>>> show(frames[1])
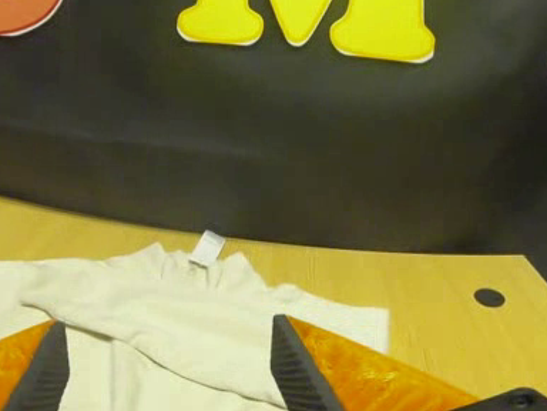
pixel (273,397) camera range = 430 mm.
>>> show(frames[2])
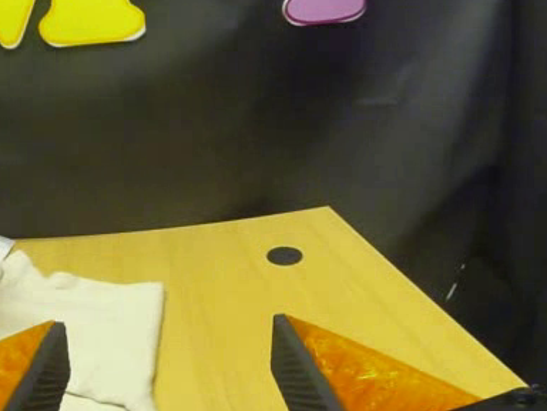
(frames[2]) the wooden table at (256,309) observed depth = 575 mm.
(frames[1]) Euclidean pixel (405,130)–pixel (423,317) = 309 mm.
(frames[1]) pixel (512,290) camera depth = 685 mm.
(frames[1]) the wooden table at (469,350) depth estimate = 549 mm.
